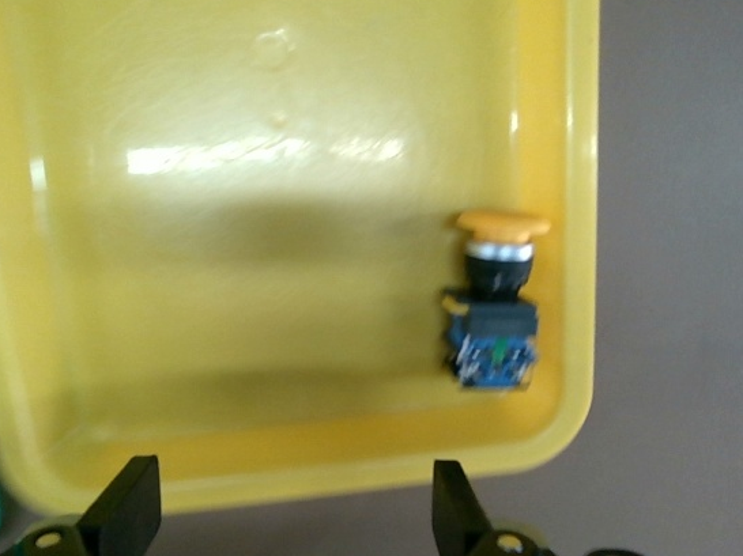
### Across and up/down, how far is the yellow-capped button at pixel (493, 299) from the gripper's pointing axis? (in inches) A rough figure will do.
right 3 inches, then up 2 inches

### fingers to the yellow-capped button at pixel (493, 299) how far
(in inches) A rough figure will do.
5 inches

